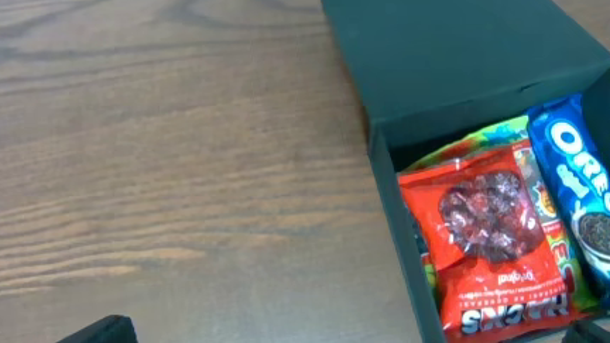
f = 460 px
camera depth of the container @ [482, 40]	38.6 cm
pixel [432, 174] camera distance	35.6 cm
pixel [504, 319] depth (from camera)	32.4 cm
